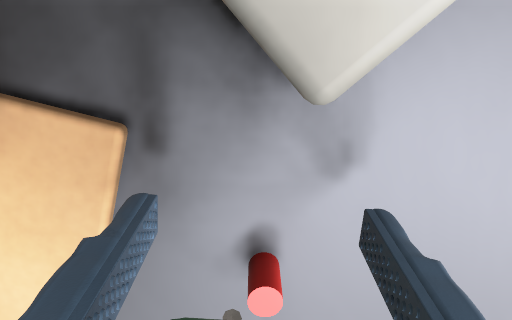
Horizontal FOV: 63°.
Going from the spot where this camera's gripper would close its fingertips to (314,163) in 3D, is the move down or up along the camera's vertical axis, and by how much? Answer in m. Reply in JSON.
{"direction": "up", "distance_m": 0.022}

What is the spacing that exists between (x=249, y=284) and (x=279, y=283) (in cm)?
1.4

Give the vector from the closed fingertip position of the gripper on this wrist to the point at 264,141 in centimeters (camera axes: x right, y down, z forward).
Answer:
(0.2, -3.3, 2.9)

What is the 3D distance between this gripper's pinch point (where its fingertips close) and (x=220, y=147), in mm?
46

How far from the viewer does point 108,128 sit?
18.3cm

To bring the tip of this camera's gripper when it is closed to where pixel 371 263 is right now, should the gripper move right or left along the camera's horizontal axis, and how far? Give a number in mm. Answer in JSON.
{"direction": "right", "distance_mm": 40}

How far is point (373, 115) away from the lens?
0.631ft

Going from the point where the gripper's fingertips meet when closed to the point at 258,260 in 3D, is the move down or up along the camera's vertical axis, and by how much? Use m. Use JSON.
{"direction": "down", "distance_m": 0.026}

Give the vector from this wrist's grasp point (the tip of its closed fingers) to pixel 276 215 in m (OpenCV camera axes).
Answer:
(0.009, 0.003, 0.040)

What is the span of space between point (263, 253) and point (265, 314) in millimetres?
32

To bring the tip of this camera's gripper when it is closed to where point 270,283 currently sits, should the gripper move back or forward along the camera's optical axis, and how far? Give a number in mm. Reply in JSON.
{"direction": "forward", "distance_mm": 21}

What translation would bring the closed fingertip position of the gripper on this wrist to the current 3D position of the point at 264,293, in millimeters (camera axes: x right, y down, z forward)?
(2, 35, 19)

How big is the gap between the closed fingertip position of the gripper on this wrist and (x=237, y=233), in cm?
4.6

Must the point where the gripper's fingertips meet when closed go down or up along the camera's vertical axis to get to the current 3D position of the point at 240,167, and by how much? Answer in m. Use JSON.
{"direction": "up", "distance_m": 0.021}

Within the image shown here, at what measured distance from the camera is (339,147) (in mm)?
197

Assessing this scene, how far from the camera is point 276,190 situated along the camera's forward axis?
0.667 feet

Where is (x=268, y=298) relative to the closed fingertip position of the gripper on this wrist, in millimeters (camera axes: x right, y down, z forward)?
(4, 38, 20)

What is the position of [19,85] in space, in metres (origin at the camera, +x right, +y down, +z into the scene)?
(-0.106, -0.033, 0.188)

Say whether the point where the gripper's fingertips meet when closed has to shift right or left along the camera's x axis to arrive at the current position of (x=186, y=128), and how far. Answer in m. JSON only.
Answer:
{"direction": "left", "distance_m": 0.034}

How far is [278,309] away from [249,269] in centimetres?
2.6
